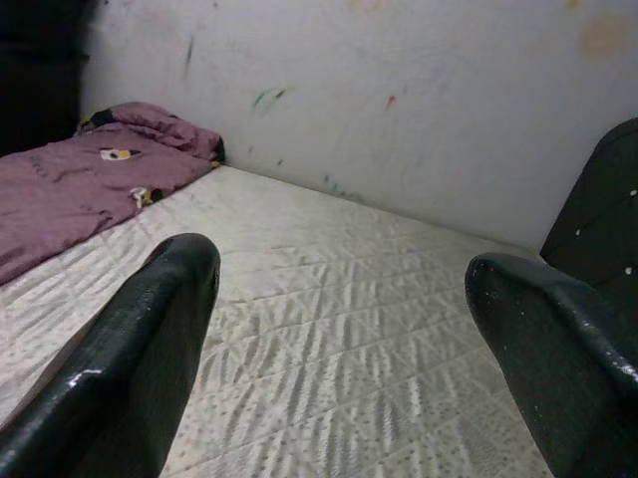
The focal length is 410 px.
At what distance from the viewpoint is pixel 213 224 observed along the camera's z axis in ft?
3.604

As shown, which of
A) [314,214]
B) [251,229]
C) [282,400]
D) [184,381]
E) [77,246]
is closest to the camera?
[184,381]

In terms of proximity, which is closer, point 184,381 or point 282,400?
point 184,381

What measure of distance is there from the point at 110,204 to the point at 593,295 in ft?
3.644

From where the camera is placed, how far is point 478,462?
0.616 meters

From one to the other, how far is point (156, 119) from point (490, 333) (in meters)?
1.582

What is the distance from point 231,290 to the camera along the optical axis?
33.52 inches

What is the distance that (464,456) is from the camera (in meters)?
0.619

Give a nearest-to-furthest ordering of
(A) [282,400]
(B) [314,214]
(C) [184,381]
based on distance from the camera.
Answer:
1. (C) [184,381]
2. (A) [282,400]
3. (B) [314,214]

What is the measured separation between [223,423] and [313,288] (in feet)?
1.341

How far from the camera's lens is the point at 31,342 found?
0.616 metres

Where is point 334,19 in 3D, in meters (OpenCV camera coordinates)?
(0.046, -0.729, 1.341)

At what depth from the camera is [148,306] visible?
0.067 m

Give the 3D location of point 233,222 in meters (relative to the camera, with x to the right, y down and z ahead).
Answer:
(-0.243, -0.045, 1.133)

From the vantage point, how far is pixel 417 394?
71.3 centimetres

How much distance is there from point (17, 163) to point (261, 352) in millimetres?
908

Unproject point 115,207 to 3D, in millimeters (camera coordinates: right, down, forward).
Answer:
(-512, -77, 1009)

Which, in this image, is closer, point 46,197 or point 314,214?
point 46,197

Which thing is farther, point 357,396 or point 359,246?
point 359,246

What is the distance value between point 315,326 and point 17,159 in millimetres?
960

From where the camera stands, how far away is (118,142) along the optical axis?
1388 mm

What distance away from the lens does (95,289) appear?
0.753m

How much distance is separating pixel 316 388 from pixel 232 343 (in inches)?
6.62
